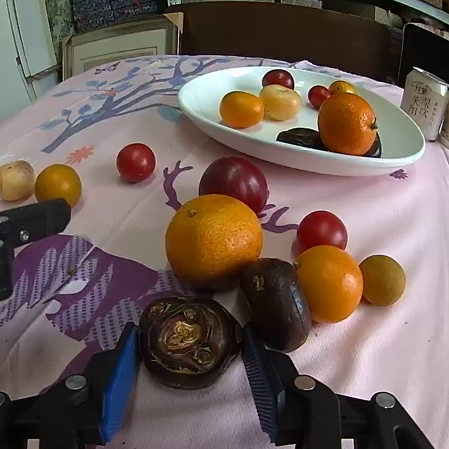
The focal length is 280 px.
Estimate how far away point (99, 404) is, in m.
0.07
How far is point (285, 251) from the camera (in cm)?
15.4
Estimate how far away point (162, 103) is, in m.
0.30
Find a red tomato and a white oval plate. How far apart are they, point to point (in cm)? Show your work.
Red tomato: pixel (135, 160), depth: about 18.9 cm
White oval plate: pixel (404, 144), depth: about 19.8 cm
Offset across the image: about 25.0 cm
Depth offset = 19.8 - 18.9 = 0.9 cm
Distance = sqrt(offset across the image^2 + depth offset^2) = sqrt(25.0^2 + 0.9^2) = 25.0 cm
